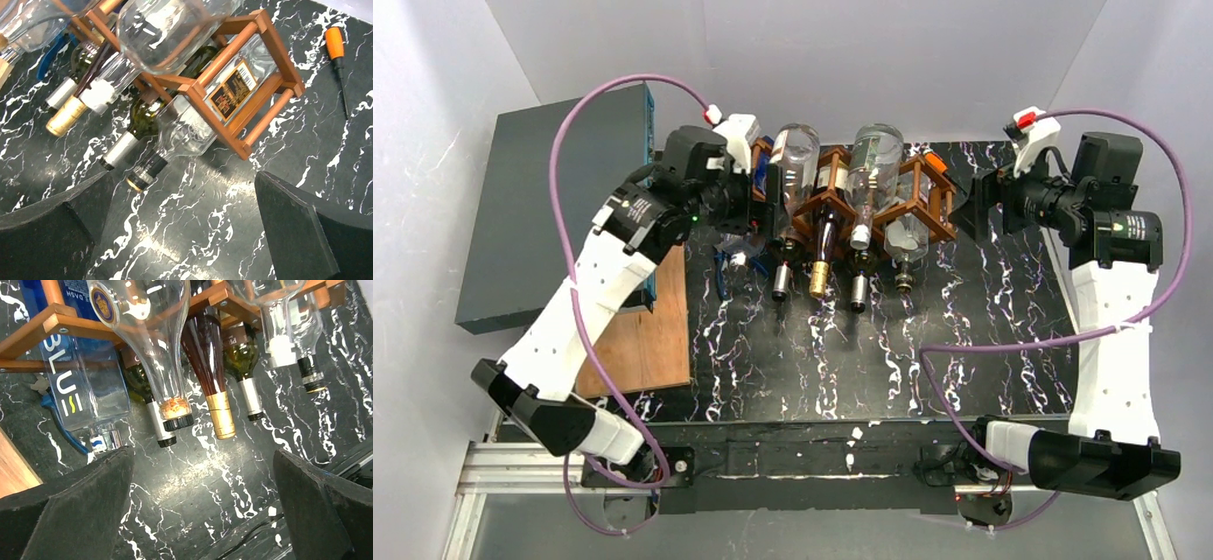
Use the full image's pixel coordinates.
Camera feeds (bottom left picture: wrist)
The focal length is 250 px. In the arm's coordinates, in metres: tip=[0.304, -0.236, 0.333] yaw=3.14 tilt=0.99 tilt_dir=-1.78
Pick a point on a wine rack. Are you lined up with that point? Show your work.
Wine rack: pixel (52, 321)
Spot straight below the gripper: (149, 445)
Gap right in the picture ~ -0.103 m
Gap up in the picture ~ 0.104 m
Picture right, in the arm's axes = (cos(yaw), sin(yaw)) = (cos(3.14), sin(3.14)) = (-1.000, 0.002)
Picture up, in the arm's axes = (-sin(yaw), cos(yaw)) = (-0.002, -1.000)
Move = gap right * picture right + gap up * picture up = -0.103 * (-1.000, 0.002) + 0.104 * (-0.002, -1.000) = (0.103, -0.104) m
New position = tip + move = (0.304, -0.236) + (0.103, -0.104) = (0.407, -0.340) m
Distance to move = sqrt(0.103**2 + (-0.104)**2) = 0.146 m
Lined up (within 0.02 m)? 0.146 >= 0.02, so no
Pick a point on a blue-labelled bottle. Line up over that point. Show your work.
Blue-labelled bottle: pixel (80, 385)
Spot straight below the gripper: (149, 445)
Gap right in the picture ~ -0.089 m
Gap up in the picture ~ 0.065 m
Picture right, in the arm's axes = (cos(yaw), sin(yaw)) = (cos(3.14), sin(3.14)) = (-1.000, 0.002)
Picture up, in the arm's axes = (-sin(yaw), cos(yaw)) = (-0.002, -1.000)
Move = gap right * picture right + gap up * picture up = -0.089 * (-1.000, 0.002) + 0.065 * (-0.002, -1.000) = (0.089, -0.065) m
New position = tip + move = (0.304, -0.236) + (0.089, -0.065) = (0.393, -0.301) m
Distance to move = sqrt(0.089**2 + (-0.065)**2) = 0.110 m
Lined up to begin with (within 0.02 m)? 0.110 >= 0.02, so no
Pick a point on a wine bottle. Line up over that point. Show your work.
Wine bottle: pixel (212, 367)
Spot straight below the gripper: (149, 445)
Gap right in the picture ~ 0.063 m
Gap up in the picture ~ 0.104 m
Picture right, in the arm's axes = (cos(yaw), sin(yaw)) = (cos(3.14), sin(3.14)) = (-1.000, 0.002)
Picture up, in the arm's axes = (-sin(yaw), cos(yaw)) = (-0.002, -1.000)
Move = gap right * picture right + gap up * picture up = 0.063 * (-1.000, 0.002) + 0.104 * (-0.002, -1.000) = (-0.063, -0.104) m
New position = tip + move = (0.304, -0.236) + (-0.063, -0.104) = (0.241, -0.340) m
Distance to move = sqrt((-0.063)**2 + (-0.104)**2) = 0.122 m
Lined up to begin with (within 0.02 m)? 0.122 >= 0.02, so no
